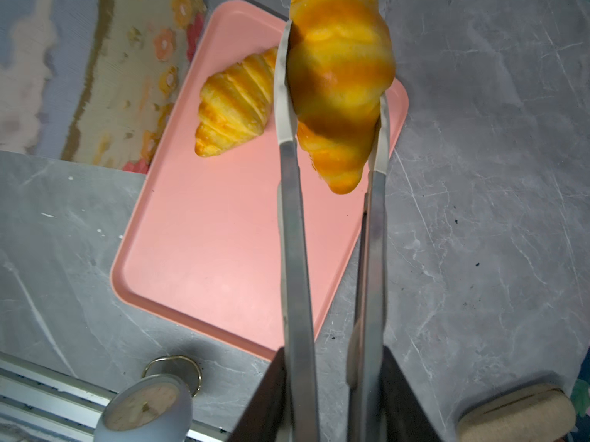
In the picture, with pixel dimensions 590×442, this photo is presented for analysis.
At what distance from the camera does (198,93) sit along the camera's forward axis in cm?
34.3

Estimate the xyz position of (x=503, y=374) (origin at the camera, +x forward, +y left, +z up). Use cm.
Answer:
(34.1, -29.9, -20.7)

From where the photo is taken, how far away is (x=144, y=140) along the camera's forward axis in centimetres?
31.7

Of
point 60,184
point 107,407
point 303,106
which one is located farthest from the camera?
point 60,184

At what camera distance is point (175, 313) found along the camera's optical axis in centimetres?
36.4

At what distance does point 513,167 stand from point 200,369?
1.632ft

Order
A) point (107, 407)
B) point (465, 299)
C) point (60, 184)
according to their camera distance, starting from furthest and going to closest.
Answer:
1. point (60, 184)
2. point (465, 299)
3. point (107, 407)

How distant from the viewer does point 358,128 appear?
13.1cm

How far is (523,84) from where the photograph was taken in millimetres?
314

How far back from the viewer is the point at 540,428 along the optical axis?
0.303 meters

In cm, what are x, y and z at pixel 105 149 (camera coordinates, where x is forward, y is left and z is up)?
(27.3, 17.6, 6.4)

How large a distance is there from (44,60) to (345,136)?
0.210 m

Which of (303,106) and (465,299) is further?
(465,299)

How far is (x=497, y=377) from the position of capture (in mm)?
341

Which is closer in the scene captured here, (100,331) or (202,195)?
(202,195)

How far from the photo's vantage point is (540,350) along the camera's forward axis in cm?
33.4

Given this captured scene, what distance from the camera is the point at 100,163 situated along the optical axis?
274mm

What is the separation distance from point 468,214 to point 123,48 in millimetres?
418

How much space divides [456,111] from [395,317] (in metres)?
0.278

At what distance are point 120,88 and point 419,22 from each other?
0.356 meters

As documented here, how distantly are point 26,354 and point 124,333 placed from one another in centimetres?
11.9

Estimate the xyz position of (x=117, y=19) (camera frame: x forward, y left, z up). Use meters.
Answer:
(0.230, 0.142, 0.154)

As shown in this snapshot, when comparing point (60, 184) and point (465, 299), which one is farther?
point (60, 184)
